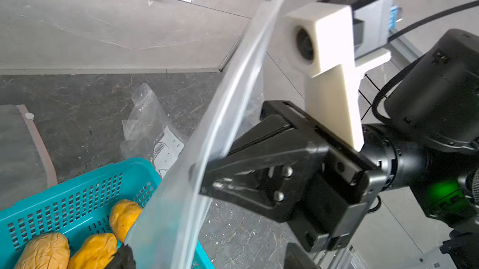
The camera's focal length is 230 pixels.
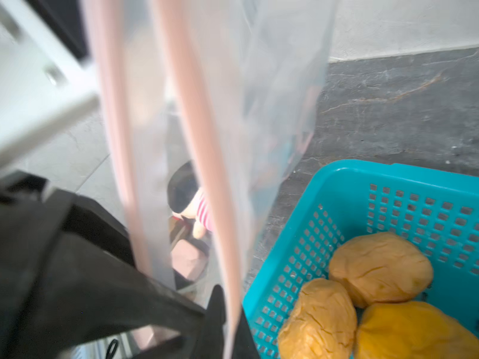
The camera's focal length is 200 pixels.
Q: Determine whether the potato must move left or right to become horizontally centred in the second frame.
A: left
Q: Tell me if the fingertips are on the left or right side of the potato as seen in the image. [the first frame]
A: right
